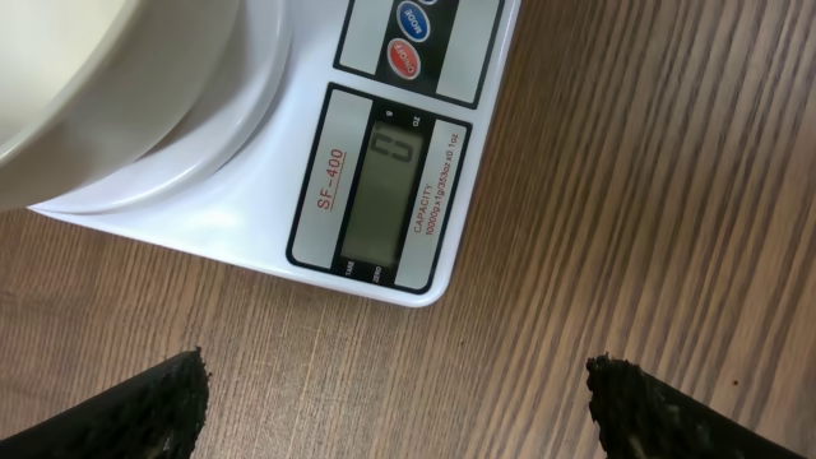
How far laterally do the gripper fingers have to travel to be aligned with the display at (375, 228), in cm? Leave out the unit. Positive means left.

1.2

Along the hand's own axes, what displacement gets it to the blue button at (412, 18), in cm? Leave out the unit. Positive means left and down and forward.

-0.2, -7.6, 10.0

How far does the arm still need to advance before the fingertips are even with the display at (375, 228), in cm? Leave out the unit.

6.8

